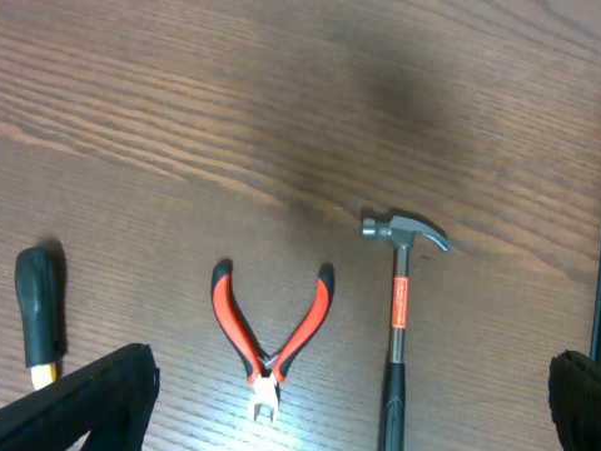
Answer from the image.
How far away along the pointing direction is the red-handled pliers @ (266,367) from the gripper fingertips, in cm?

Roughly 13.5 cm.

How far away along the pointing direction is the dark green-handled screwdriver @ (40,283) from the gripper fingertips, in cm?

Roughly 14.7 cm.

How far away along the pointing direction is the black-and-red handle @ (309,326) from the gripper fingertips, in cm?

Roughly 14.9 cm.

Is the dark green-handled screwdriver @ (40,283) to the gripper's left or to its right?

Left.

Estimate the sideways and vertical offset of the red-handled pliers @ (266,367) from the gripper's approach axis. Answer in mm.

Left by 61 mm / down by 136 mm.

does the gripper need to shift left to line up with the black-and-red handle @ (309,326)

Yes.

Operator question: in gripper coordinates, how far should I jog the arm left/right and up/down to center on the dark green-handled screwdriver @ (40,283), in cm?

Left by 20.5 cm / down by 7.6 cm.

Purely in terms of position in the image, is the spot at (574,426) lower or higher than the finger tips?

Lower.

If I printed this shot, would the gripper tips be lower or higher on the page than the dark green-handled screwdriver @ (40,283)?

Lower.

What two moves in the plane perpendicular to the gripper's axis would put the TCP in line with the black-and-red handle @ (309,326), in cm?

Left by 3.1 cm / down by 11.1 cm.

